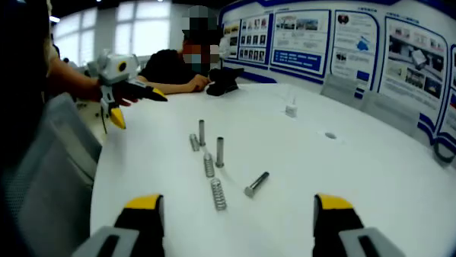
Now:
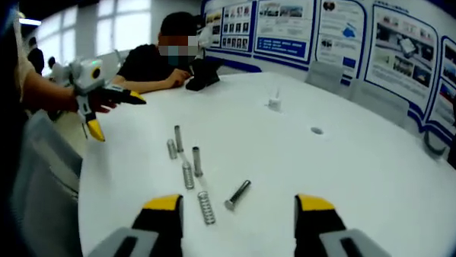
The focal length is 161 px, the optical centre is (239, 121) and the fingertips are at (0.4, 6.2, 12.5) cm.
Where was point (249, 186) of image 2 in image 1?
[267, 177]
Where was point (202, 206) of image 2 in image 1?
[214, 192]
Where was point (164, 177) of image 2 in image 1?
[183, 167]
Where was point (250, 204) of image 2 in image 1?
[267, 193]
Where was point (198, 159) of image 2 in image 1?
[221, 149]
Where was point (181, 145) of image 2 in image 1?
[203, 139]
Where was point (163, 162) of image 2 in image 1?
[184, 154]
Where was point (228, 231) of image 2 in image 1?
[246, 216]
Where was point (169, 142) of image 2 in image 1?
[191, 137]
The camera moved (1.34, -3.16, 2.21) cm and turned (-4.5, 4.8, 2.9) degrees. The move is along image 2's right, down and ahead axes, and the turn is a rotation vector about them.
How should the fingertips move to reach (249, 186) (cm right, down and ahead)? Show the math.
Same point in image 1: (267, 177)
Lens distortion: small
With the camera's turn undone = (267, 177) rotated by (4.5, -4.8, -2.9) degrees = (255, 162)
Disparity in y = 162 - 186 = -24 px
Pixels from centre = 162 - 121 = 41 px
Depth = (focal length × move down - pixels from centre × move ahead) / disparity = (161 × (-3.16) - 41 × 2.21) / (-24) = (-508.76 - 90.61) / (-24) = -599.37 / (-24) = 25.0 cm
Right of the camera ≈ 1.6 cm
Down from the camera ≈ 10.7 cm
From the fingertips = (right, down, depth) - fingertips = (1.6, 10.7, 25.0) - (0.4, 6.2, 12.5) = (1.2, 4.5, 12.5) cm
Between the fingers? no
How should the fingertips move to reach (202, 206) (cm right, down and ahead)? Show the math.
Same point in image 1: (214, 192)
Lens distortion: too large to triangulate
Estimated depth ≈ 20.6 cm
Right of the camera ≈ -5.3 cm
Down from the camera ≈ 12.3 cm
From the fingertips = (right, down, depth) - fingertips = (-5.3, 12.3, 20.6) - (0.4, 6.2, 12.5) = (-5.7, 6.1, 8.1) cm
Between the fingers? no
